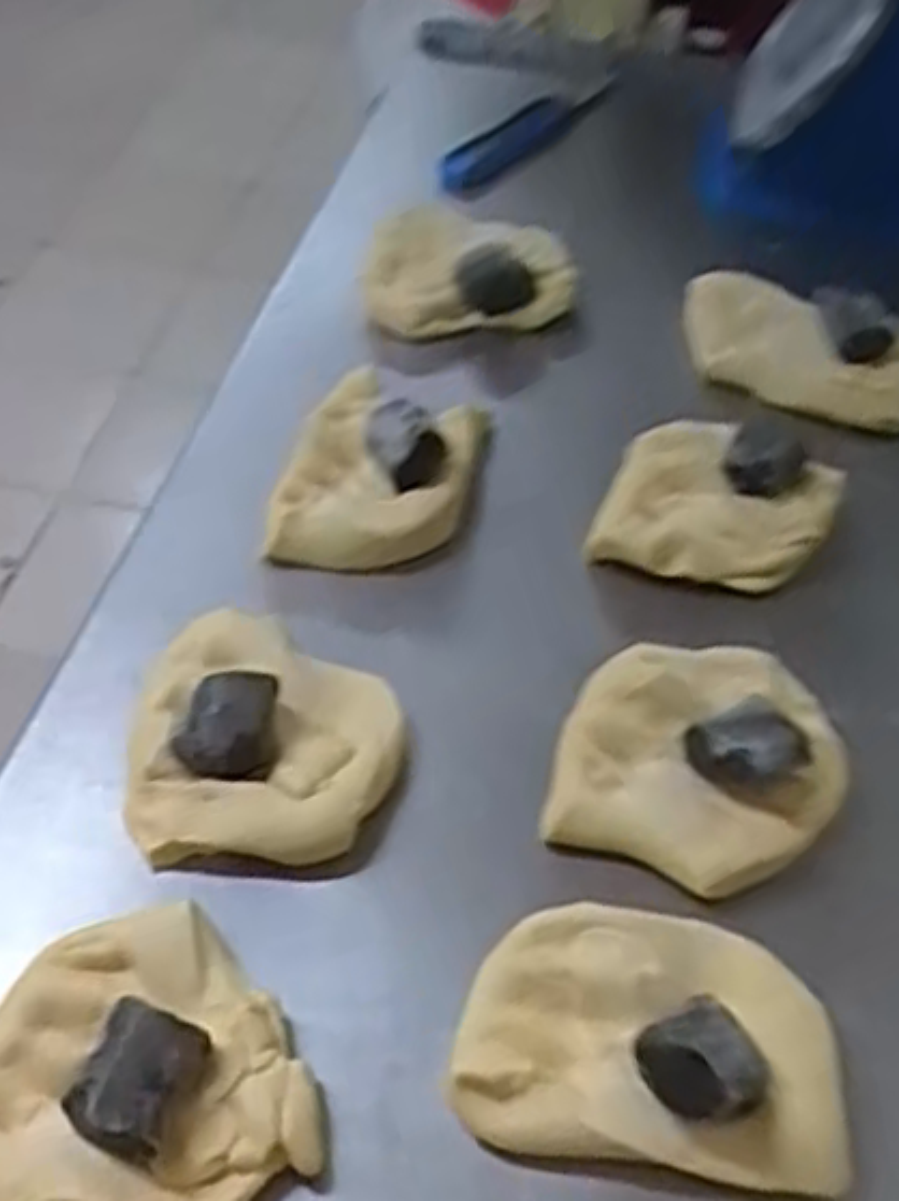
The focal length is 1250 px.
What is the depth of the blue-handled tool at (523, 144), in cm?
103.1
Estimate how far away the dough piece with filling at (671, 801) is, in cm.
62.0
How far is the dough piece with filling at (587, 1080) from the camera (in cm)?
52.5
